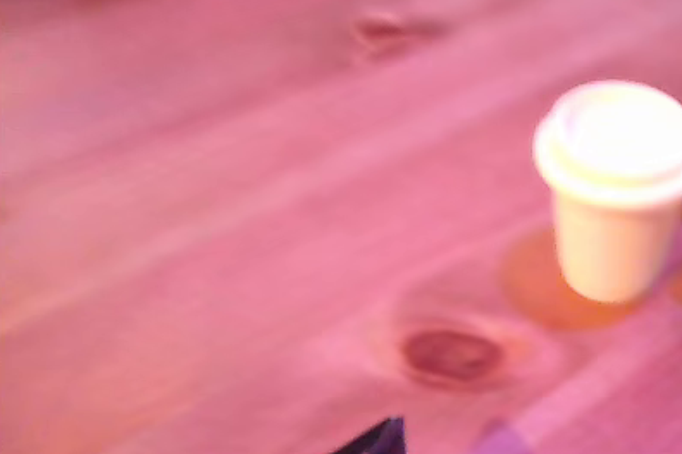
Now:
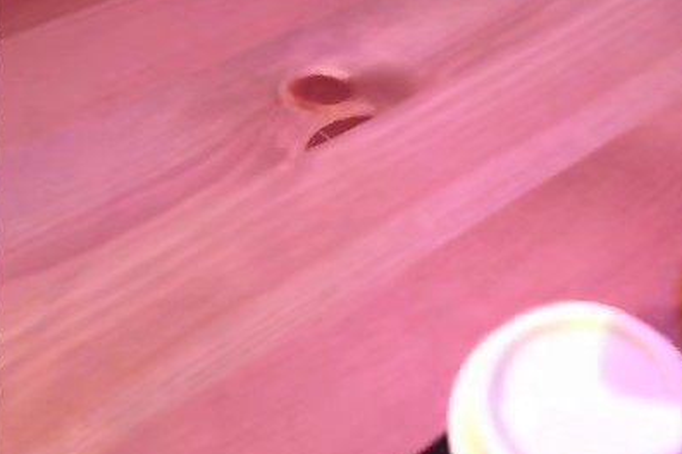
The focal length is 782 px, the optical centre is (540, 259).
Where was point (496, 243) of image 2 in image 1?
[512, 118]
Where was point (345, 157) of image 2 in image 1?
[399, 69]
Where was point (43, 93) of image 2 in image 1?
[173, 32]
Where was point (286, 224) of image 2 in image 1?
[356, 107]
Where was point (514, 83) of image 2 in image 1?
[526, 26]
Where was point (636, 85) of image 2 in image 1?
[620, 26]
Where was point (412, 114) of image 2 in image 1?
[449, 44]
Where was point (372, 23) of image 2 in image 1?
out of view
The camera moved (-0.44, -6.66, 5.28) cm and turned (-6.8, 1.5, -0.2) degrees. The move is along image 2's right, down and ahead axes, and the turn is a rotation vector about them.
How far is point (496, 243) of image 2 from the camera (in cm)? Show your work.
Same point in image 1: (512, 118)
Lens distortion: small
With the camera's turn undone = (512, 118) rotated by (6.8, -1.5, 0.2) degrees = (491, 19)
Parallax in y = 19 - 243 = -224 px
Pixels from centre = 19 - 259 = -240 px
Depth = (focal length · move down - pixels from centre · move ahead) / parallax = (782 · (-6.66) - (-240) · 5.28) / (-224) = (-5208.12 - (-1267.2)) / (-224) = -3940.92 / (-224) = 17.6 cm
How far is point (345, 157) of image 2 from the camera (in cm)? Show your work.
Same point in image 1: (399, 69)
Lens distortion: small
With the camera's turn undone = (399, 69) rotated by (6.8, -1.5, 0.2) degrees = (373, -35)
Parallax in y = -35 - 157 = -192 px
Pixels from centre = -35 - 259 = -294 px
Depth = (focal length · move down - pixels from centre · move ahead) / parallax = (782 · (-6.66) - (-294) · 5.28) / (-192) = (-5208.12 - (-1552.32)) / (-192) = -3655.8 / (-192) = 19.0 cm
